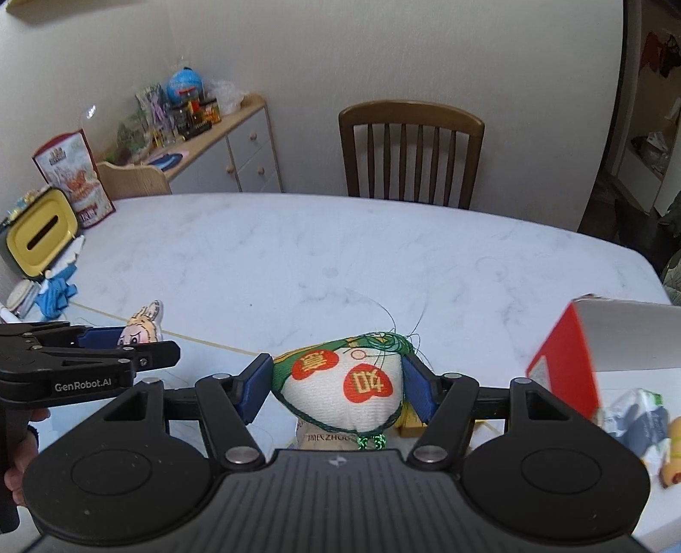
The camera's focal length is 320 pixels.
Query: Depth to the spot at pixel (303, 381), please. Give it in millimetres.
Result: ~119 millimetres
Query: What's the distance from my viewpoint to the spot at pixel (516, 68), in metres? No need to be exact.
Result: ~0.75 metres
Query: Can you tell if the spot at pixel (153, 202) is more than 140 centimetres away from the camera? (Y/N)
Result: N
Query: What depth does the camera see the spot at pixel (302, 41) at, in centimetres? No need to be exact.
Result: ~84 centimetres
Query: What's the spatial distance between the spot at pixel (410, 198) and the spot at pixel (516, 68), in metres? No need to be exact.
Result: ~0.61 metres
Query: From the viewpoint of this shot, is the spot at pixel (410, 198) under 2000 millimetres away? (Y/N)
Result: Y
